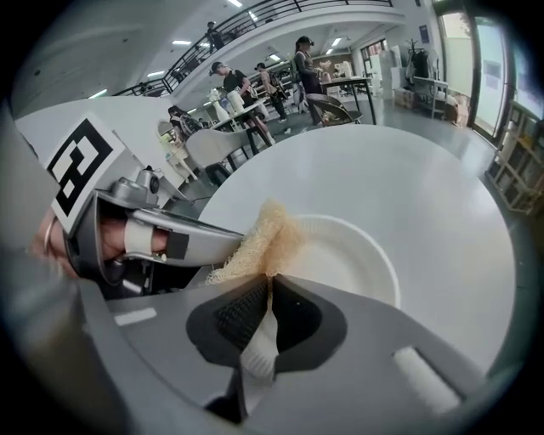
The estimated depth of the point at (x=225, y=199) from the camera is 0.235 m.
In camera coordinates, the point at (x=162, y=130) has a depth of 1.961 m.
Measured from the camera, the point at (x=328, y=104) is 0.871 m away.
Measured from the camera, the closer of the point at (x=286, y=189) and the point at (x=343, y=128) is the point at (x=286, y=189).
